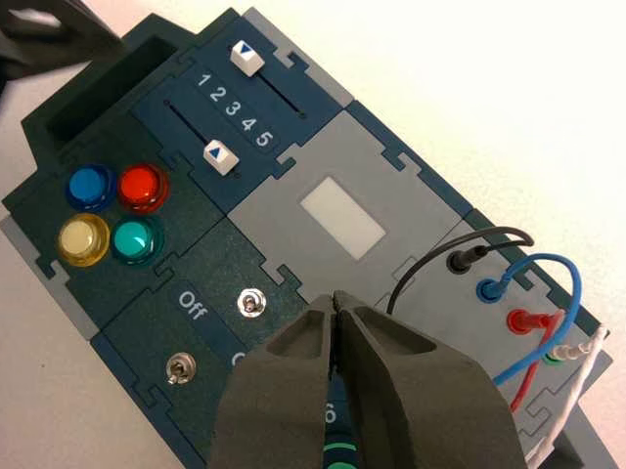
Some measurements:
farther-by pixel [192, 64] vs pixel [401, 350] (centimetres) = 18
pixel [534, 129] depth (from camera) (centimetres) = 34
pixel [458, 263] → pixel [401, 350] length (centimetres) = 15
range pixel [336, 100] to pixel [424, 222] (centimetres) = 9
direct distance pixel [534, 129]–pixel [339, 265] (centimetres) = 22
